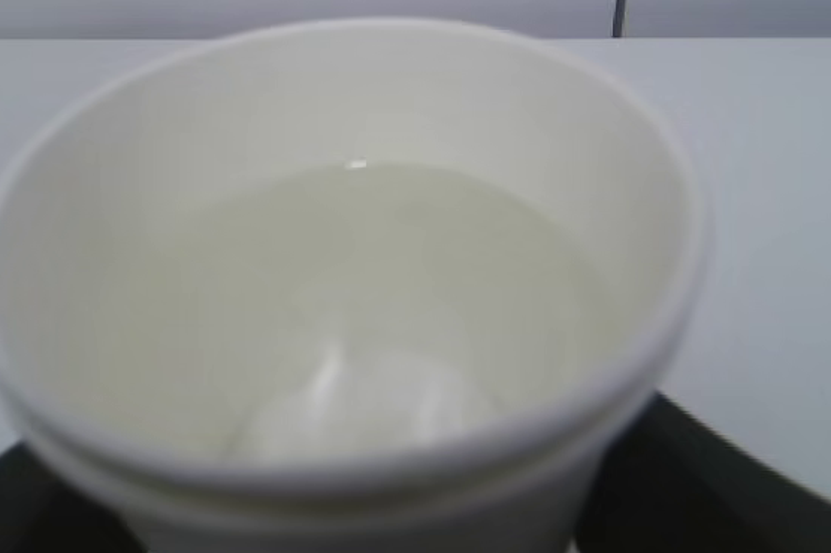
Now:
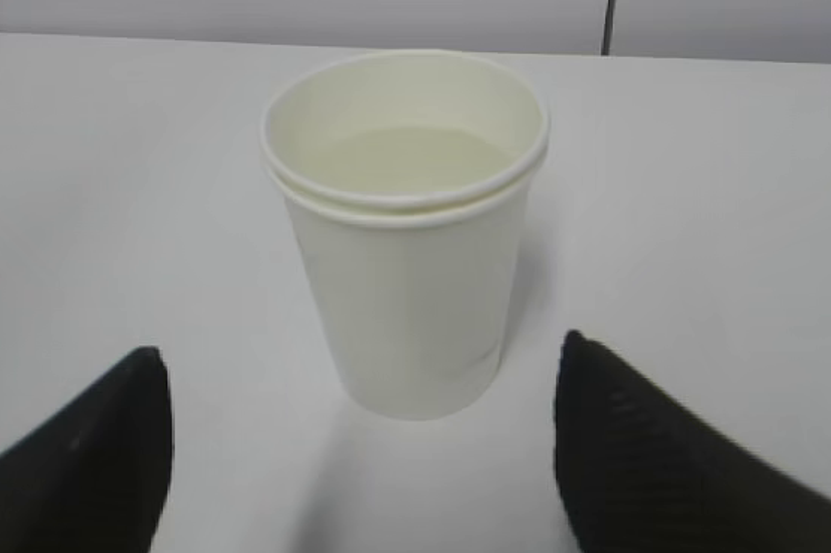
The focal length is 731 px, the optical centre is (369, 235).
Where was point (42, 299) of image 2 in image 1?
out of view
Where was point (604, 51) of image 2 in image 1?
[616, 33]
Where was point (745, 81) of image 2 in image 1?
[816, 61]
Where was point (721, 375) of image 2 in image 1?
out of view
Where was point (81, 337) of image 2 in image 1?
out of view
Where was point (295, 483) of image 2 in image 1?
out of view
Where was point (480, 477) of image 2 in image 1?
out of view
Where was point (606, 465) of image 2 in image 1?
on the gripper
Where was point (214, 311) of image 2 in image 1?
hidden
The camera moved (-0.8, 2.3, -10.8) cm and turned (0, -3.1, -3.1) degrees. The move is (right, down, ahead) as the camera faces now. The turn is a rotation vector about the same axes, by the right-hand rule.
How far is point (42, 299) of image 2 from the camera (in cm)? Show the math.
In image 1: out of view, so can't triangulate
Depth by eye ≈ 27.7 cm
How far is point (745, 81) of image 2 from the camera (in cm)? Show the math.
In image 1: (816, 61)
Lens distortion: small
Without the rotation = (816, 61) rotated by (0, 3.1, 3.1) degrees = (881, 81)
Disparity in x = 881 - 745 = 136 px
Pixels from centre = 881 - 369 = 512 px
Depth = (focal length · move right - pixels from centre · move ahead) / disparity = (731 · (-0.8) - 512 · (-10.8)) / 136 = (-584.8 - (-5529.6)) / 136 = 4944.8 / 136 = 36.4 cm
